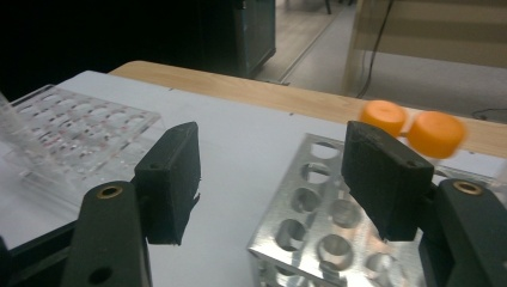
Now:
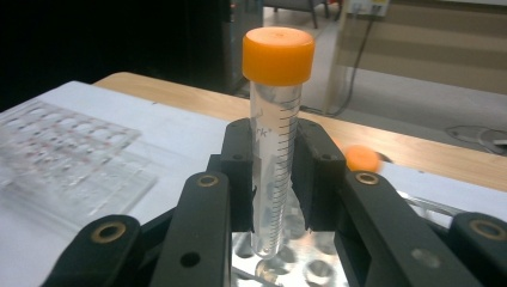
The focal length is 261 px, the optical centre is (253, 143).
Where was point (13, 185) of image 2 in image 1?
[31, 176]
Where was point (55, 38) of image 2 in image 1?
[69, 33]
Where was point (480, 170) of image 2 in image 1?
out of view
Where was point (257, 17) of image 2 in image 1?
[269, 5]
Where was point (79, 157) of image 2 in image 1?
[96, 142]
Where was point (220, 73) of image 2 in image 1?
[234, 63]
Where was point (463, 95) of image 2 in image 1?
[491, 76]
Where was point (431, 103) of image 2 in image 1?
[455, 86]
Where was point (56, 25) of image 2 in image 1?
[70, 19]
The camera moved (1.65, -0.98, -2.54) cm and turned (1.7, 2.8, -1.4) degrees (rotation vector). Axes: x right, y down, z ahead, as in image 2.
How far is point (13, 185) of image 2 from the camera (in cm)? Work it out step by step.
Same point in image 1: (31, 176)
Lens distortion: small
With the camera's turn undone = (31, 176) rotated by (-1.7, -2.8, 1.4) degrees = (6, 180)
Shift in x = 6 - 13 = -7 px, too small to triangulate
Depth by eye ~ 29.2 cm
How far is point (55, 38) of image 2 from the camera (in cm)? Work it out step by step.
Same point in image 1: (69, 33)
Lens distortion: small
With the camera's turn undone = (69, 33) rotated by (-1.7, -2.8, 1.4) degrees = (54, 34)
Shift in y = 34 - 38 = -4 px, too small to triangulate
Depth by eye ~ 105.5 cm
